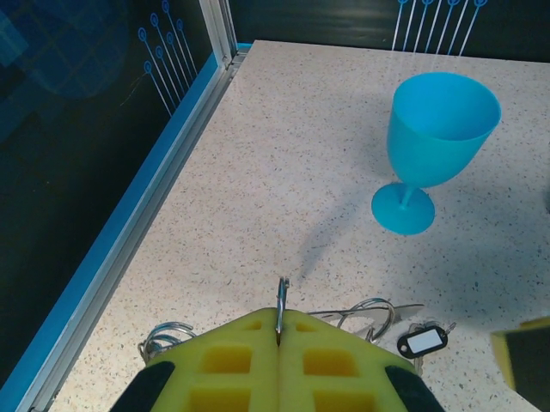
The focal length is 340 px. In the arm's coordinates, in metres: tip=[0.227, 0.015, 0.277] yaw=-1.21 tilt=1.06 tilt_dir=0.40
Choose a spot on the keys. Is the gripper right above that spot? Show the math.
Keys: at (423, 341)
Where the gripper would land: (301, 397)
Gap right in the image ≈ 0.122 m
Gap up in the image ≈ 0.048 m
Image right, in the arm's axes = (cos(yaw), sin(yaw)) = (cos(-1.21), sin(-1.21)) = (0.353, -0.936)
Image up, in the arm's axes = (-sin(yaw), cos(yaw)) = (0.936, 0.353)
Move = gap right * image right + gap up * image up = 0.122 * (0.353, -0.936) + 0.048 * (0.936, 0.353) = (0.088, -0.097) m
New position = tip + move = (0.227, 0.015) + (0.088, -0.097) = (0.315, -0.082) m
Length of the move = sqrt(0.088^2 + (-0.097)^2) = 0.131 m
Lined up (within 0.02 m)? 0.131 >= 0.02, so no
